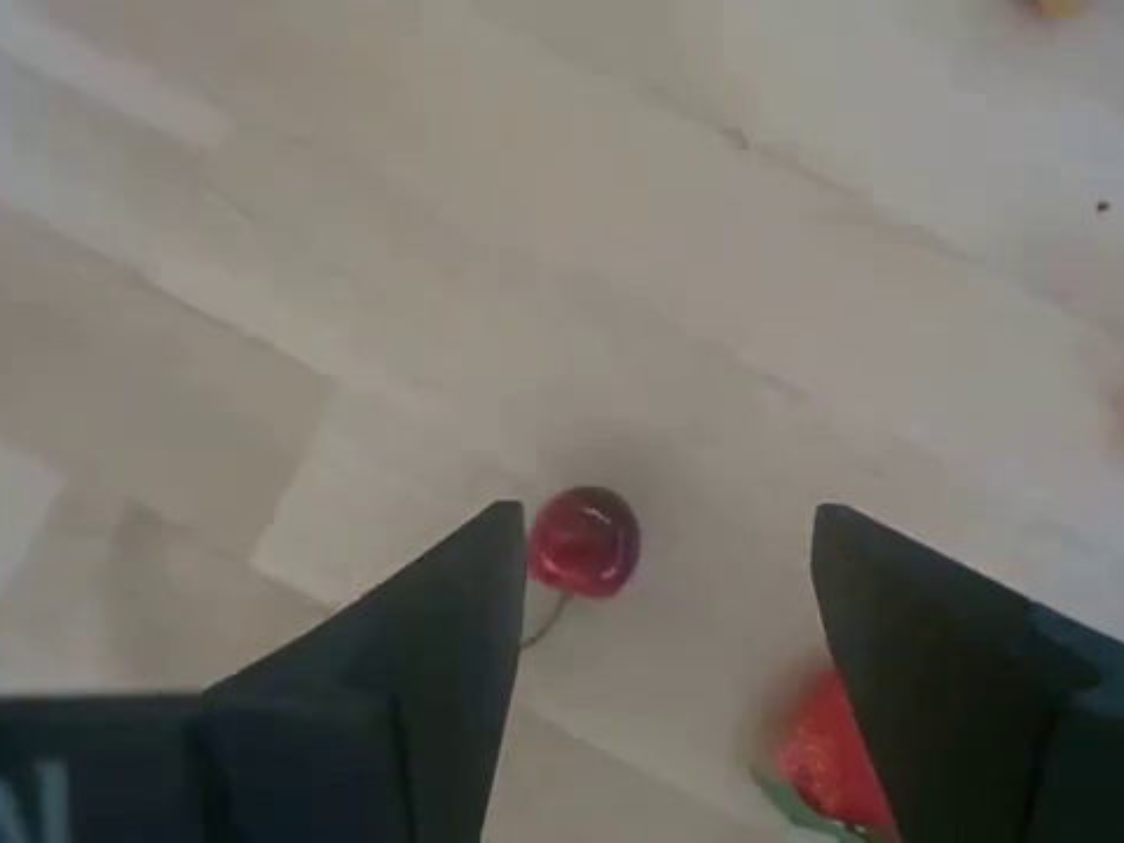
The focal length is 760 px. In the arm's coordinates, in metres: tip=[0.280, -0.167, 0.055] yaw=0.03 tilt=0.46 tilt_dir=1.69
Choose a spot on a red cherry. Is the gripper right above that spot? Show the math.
Red cherry: pixel (586, 542)
Where the gripper would land: (673, 532)
Offset right in the image ≈ -0.019 m
Offset up in the image ≈ -0.001 m
Image right, in the arm's axes = (cos(yaw), sin(yaw)) = (cos(0.03), sin(0.03)) = (1.000, 0.030)
Image up, in the arm's axes = (-sin(yaw), cos(yaw)) = (-0.030, 1.000)
Move = offset right * image right + offset up * image up = -0.019 * (1.000, 0.030) + (-0.001) * (-0.030, 1.000) = (-0.019, -0.002) m
Target = tip + move = (0.280, -0.167) + (-0.019, -0.002) = (0.261, -0.169) m
Distance to move = sqrt((-0.019)^2 + (-0.002)^2) = 0.019 m
Lined up (within 0.02 m)? 0.019 < 0.02, so yes
